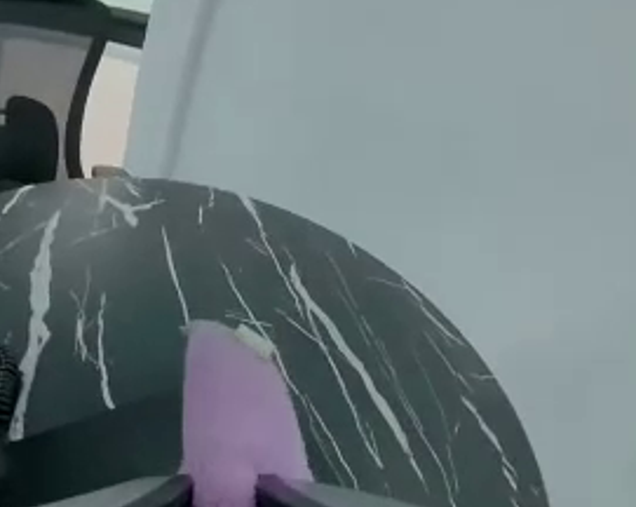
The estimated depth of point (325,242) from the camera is 60.7 cm.
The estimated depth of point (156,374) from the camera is 26.8 cm.
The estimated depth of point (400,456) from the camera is 31.5 cm.
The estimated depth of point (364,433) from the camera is 32.0 cm.
